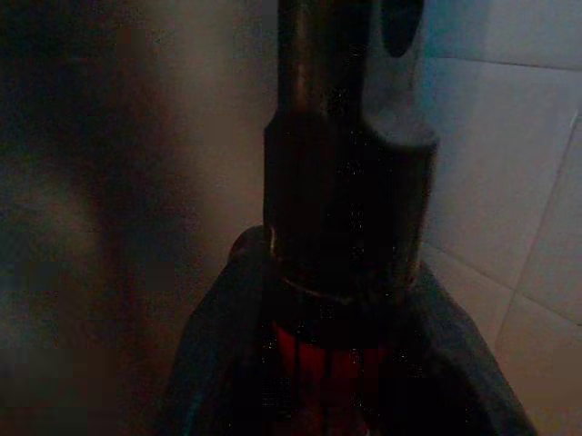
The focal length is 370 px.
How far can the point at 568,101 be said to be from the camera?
0.966ft

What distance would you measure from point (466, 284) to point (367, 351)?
0.457 metres

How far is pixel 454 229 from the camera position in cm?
44.4

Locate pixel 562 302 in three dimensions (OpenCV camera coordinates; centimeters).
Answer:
(26.6, 8.3, 36.7)

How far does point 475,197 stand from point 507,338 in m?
0.181

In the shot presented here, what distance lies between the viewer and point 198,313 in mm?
66

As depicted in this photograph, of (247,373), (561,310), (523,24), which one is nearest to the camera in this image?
(247,373)

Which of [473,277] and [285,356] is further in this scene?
[473,277]

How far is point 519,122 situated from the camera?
331 millimetres

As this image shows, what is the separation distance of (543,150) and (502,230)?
0.097 metres

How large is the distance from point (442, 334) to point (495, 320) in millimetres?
460

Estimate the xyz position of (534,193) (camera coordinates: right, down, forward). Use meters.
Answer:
(0.225, -0.023, 0.347)

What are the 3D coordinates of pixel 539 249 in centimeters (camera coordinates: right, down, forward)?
(24.2, 3.1, 36.5)

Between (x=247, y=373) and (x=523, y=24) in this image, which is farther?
(x=523, y=24)

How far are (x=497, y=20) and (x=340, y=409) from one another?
357 mm

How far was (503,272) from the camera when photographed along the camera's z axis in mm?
410

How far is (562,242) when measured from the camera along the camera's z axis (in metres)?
0.344

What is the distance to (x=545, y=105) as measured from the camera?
0.309 meters

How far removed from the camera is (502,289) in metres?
0.421

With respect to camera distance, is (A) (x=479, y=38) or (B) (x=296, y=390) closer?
(B) (x=296, y=390)

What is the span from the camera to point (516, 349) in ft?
1.439

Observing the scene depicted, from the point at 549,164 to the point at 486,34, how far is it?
127 millimetres

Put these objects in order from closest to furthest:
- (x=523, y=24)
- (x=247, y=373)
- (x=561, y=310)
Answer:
(x=247, y=373), (x=523, y=24), (x=561, y=310)
